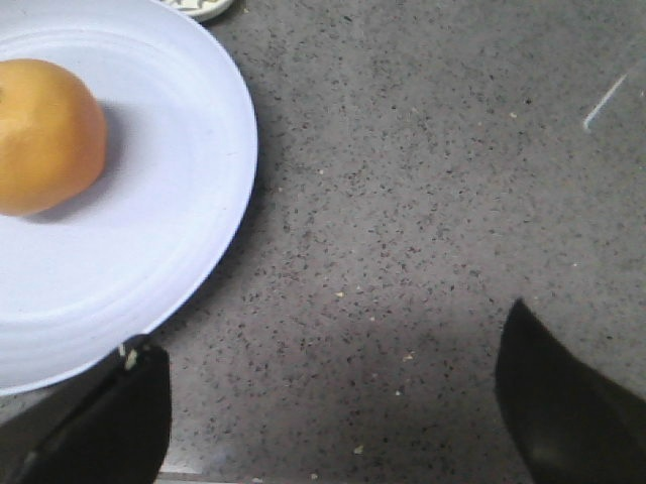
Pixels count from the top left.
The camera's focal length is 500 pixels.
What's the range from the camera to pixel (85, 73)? Approx. 29.3 centimetres.
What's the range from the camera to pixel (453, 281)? Approx. 25.7 centimetres.
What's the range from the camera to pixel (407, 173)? Approx. 28.1 centimetres.
